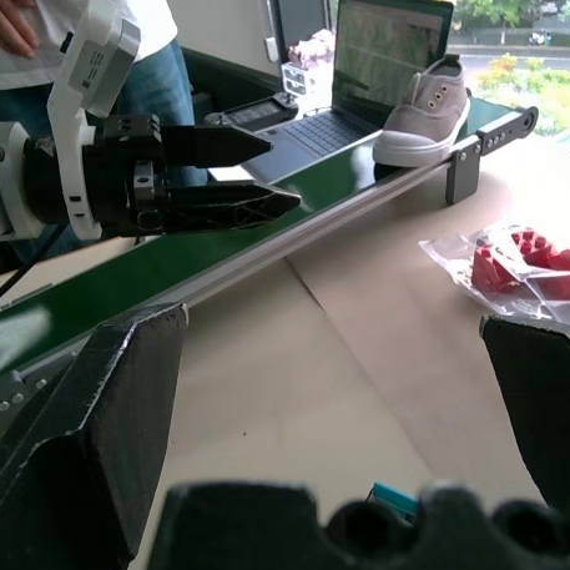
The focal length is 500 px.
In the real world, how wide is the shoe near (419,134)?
roughly 2.5 in
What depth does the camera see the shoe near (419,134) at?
Somewhere near 19.2 in.
